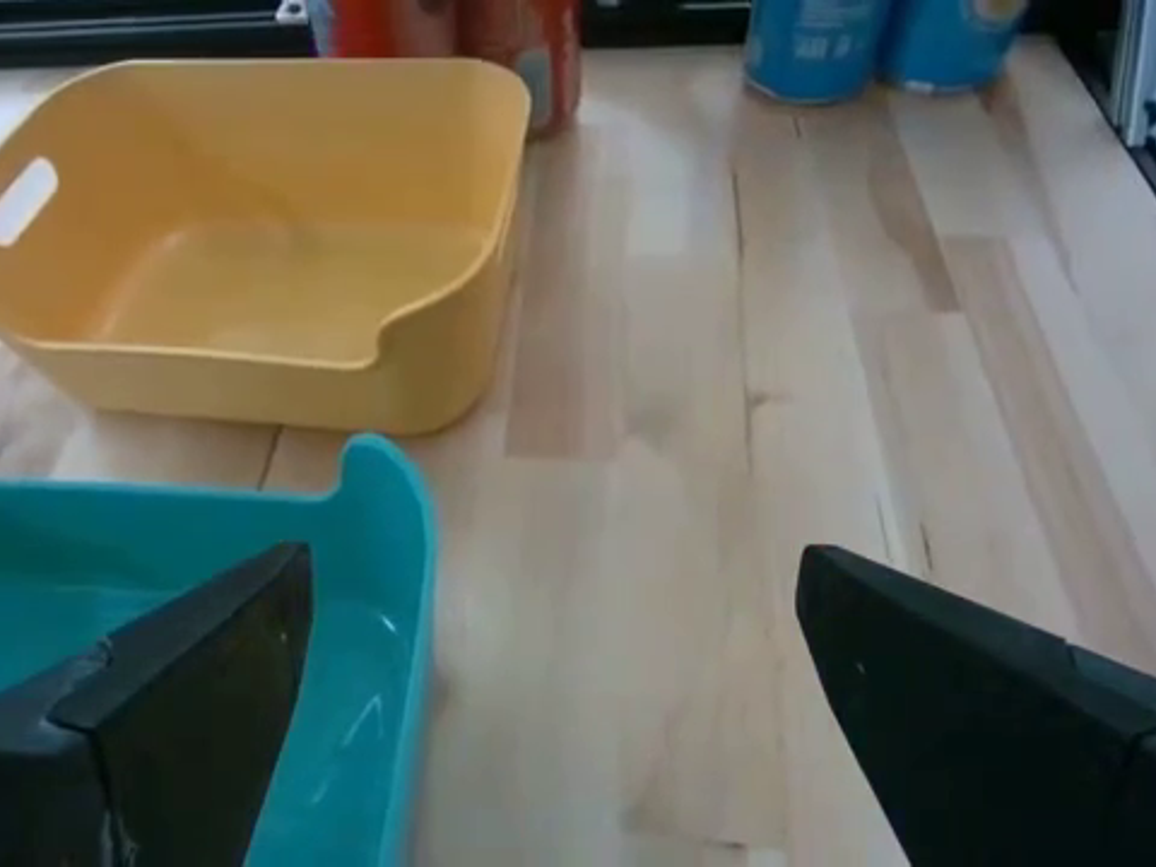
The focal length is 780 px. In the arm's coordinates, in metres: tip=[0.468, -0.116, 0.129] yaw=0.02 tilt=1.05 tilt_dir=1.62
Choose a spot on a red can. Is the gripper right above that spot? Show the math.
Red can: at (538, 46)
Spot straight below the gripper: (555, 827)
Gap right in the image ≈ 0.009 m, after correcting for the viewing angle (in raw pixels, the point is left of the landing spot)
Gap up in the image ≈ 0.324 m
Image right, in the arm's axes = (cos(yaw), sin(yaw)) = (cos(0.02), sin(0.02)) = (1.000, 0.020)
Image up, in the arm's axes = (-sin(yaw), cos(yaw)) = (-0.020, 1.000)
Move = gap right × image right + gap up × image up = 0.009 × (1.000, 0.020) + 0.324 × (-0.020, 1.000) = (0.003, 0.324) m
Target = tip + move = (0.468, -0.116) + (0.003, 0.324) = (0.471, 0.208) m
Length of the move = √(0.003² + 0.324²) = 0.324 m
Lined up (within 0.02 m)? 0.324 ≥ 0.02, so no
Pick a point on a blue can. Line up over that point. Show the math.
Blue can: at (810, 44)
Spot straight below the gripper: (555, 827)
Gap right in the image ≈ 0.146 m
Gap up in the image ≈ 0.345 m
Image right, in the arm's axes = (cos(yaw), sin(yaw)) = (cos(0.02), sin(0.02)) = (1.000, 0.020)
Image up, in the arm's axes = (-sin(yaw), cos(yaw)) = (-0.020, 1.000)
Move = gap right × image right + gap up × image up = 0.146 × (1.000, 0.020) + 0.345 × (-0.020, 1.000) = (0.139, 0.348) m
Target = tip + move = (0.468, -0.116) + (0.139, 0.348) = (0.607, 0.232) m
Length of the move = √(0.139² + 0.348²) = 0.375 m
Lined up already (within 0.02 m)? 0.375 ≥ 0.02, so no
